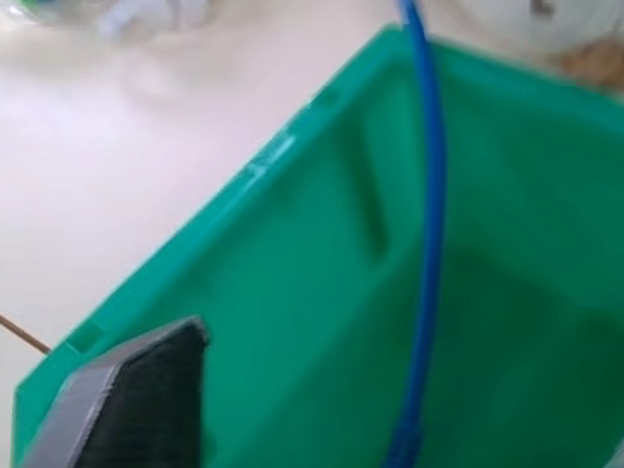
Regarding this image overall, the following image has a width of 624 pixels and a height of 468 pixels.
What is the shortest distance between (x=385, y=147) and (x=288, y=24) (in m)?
0.166

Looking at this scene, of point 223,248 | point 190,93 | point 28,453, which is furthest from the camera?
point 190,93

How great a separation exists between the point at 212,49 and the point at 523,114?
8.13 inches

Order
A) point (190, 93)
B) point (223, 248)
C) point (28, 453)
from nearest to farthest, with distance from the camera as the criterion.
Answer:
1. point (28, 453)
2. point (223, 248)
3. point (190, 93)

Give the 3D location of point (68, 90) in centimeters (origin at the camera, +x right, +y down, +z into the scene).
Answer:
(-11.9, -7.0, 34.5)

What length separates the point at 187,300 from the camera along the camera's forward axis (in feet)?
0.553

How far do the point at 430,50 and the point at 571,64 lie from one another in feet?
0.267

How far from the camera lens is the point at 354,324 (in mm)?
218

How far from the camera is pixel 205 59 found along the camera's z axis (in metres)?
0.336

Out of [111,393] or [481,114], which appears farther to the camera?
[481,114]

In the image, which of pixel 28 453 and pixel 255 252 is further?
pixel 255 252

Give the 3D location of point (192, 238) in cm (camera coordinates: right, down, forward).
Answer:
(-2.9, 0.1, 16.7)

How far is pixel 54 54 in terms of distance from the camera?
36.5 centimetres

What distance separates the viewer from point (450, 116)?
7.30 inches

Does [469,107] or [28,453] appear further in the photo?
[469,107]

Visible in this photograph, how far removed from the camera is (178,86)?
1.078ft

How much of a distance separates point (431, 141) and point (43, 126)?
0.728 feet

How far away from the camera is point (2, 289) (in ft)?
0.929

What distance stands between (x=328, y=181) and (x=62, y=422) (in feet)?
0.414

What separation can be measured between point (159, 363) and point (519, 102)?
0.391 feet

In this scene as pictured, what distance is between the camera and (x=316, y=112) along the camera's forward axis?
0.182m

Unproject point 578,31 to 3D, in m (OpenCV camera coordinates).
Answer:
(0.086, -0.065, 0.219)

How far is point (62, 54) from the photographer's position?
1.190ft
